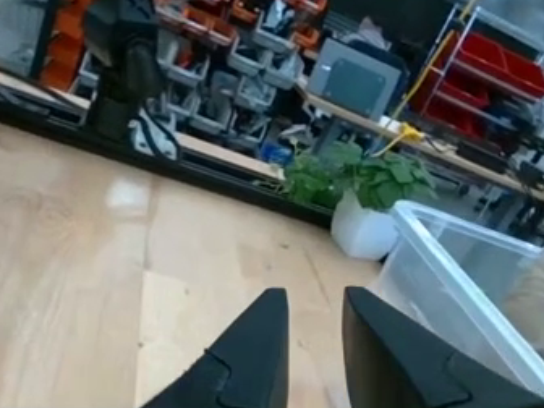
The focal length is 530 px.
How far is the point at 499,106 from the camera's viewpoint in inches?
156.68

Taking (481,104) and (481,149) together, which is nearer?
(481,149)

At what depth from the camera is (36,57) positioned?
243.0cm

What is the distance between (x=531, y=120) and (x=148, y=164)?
4.033m

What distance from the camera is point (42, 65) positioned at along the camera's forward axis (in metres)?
2.450

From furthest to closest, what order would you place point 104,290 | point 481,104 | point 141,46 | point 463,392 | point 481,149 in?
point 481,104 > point 481,149 > point 141,46 > point 104,290 > point 463,392

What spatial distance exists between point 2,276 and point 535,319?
1.122 feet

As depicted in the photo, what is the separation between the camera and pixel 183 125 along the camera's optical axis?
220.7 centimetres

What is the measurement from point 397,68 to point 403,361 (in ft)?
7.445

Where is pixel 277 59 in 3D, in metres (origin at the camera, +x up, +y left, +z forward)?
(0.591, -0.021, 2.161)

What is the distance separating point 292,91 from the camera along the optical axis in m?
2.309

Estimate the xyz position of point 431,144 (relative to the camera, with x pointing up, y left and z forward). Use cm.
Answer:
(26.7, -72.2, 241.1)

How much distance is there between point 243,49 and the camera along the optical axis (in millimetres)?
2129

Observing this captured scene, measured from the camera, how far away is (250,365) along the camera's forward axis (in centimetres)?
7.0

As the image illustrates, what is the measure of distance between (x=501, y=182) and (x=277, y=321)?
8.778ft

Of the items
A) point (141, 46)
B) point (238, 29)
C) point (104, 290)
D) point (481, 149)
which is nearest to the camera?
point (104, 290)

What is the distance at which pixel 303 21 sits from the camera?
2145mm

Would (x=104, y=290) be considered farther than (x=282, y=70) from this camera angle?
No

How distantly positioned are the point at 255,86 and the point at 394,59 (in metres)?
0.625

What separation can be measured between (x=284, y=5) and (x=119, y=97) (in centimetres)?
163.5

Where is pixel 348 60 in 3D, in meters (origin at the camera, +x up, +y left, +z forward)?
(0.586, -0.313, 2.175)

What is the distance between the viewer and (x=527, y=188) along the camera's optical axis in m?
2.610

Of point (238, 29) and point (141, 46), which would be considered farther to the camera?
point (238, 29)
